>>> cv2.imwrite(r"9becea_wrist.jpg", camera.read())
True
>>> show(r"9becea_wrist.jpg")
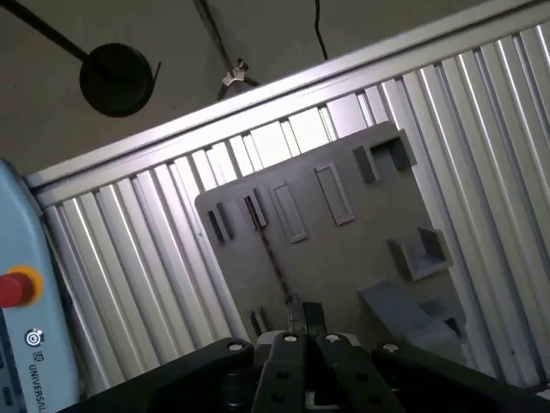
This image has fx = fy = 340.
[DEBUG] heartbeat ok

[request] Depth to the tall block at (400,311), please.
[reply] 24.6 centimetres.
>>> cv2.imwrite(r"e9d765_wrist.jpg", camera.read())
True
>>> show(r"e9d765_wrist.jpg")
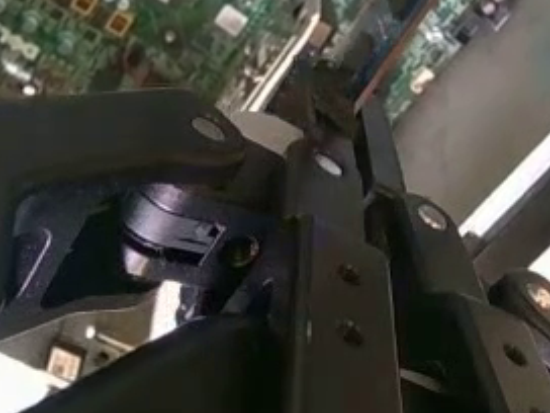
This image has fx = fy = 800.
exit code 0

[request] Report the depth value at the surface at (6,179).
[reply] 8.3 centimetres.
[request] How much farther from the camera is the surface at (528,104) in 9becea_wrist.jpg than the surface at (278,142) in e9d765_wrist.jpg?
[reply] 19.6 centimetres.
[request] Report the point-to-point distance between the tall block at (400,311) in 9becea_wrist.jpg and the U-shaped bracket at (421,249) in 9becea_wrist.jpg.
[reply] 10.3 centimetres.
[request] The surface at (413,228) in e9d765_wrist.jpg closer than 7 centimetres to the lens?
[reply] No.
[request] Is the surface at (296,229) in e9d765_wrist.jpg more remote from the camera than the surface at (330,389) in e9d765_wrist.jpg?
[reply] Yes.
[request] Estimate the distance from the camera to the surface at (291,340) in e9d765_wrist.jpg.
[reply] 8.0 centimetres.
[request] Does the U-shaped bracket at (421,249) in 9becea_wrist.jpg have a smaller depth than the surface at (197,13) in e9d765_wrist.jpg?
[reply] Yes.
